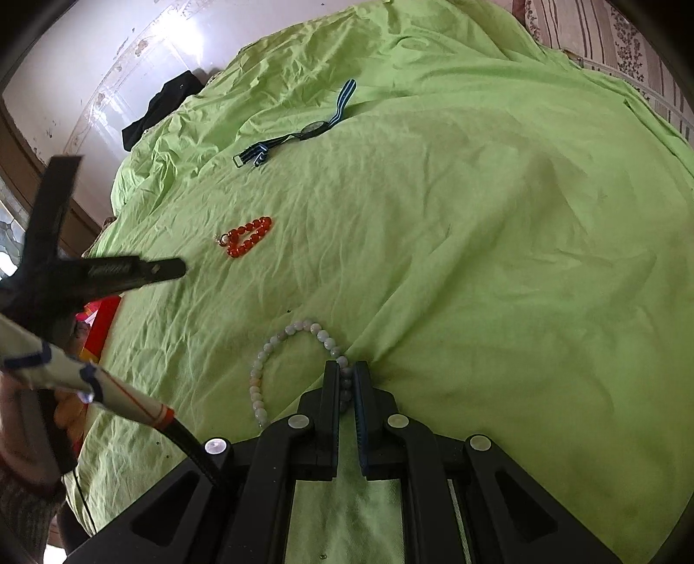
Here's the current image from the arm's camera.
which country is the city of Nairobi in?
Kenya
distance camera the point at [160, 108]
Its depth is about 47.9 centimeters.
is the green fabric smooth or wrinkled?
Wrinkled
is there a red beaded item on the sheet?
Yes, there's a red beaded bracelet lying on it.
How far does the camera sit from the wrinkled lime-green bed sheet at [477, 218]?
Estimated at 12.2 centimeters.
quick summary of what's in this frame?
A black two-jaw gripper is over a wrinkled green sheet with a pale beaded bracelet between its tips, and a red beaded bracelet, a watch with a striped strap and a black item lie farther back.
